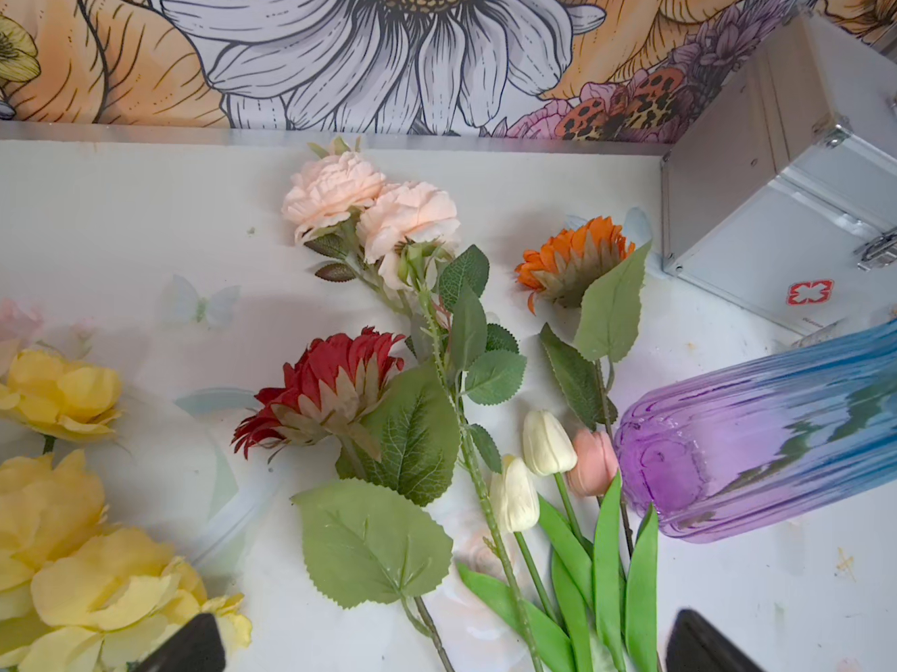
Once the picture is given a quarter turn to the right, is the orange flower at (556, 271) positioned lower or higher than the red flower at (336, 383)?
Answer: lower
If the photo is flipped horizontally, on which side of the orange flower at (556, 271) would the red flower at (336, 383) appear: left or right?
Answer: right
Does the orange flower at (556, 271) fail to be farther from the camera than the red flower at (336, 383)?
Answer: no
